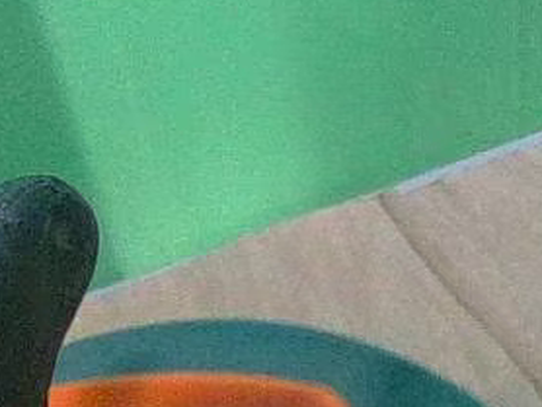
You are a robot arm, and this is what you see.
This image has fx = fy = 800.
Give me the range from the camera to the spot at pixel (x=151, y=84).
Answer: It's roughly 12.4 in from the lens.
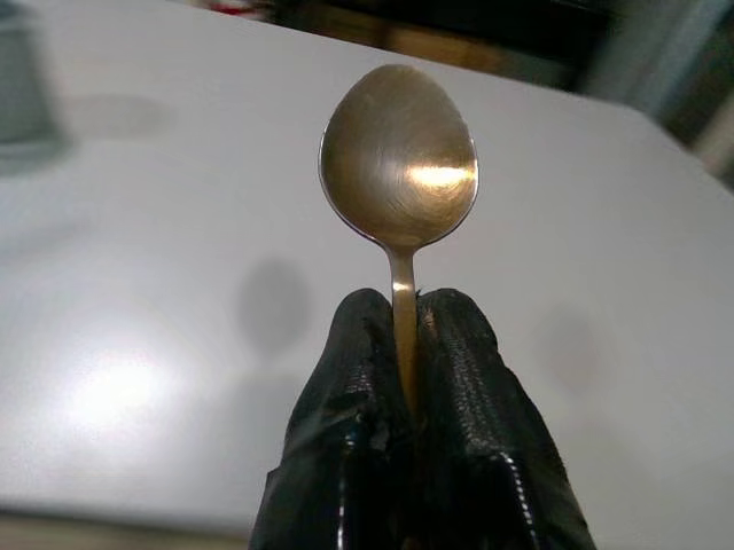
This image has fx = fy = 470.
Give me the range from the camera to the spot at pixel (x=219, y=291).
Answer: It's roughly 10.6 in from the lens.
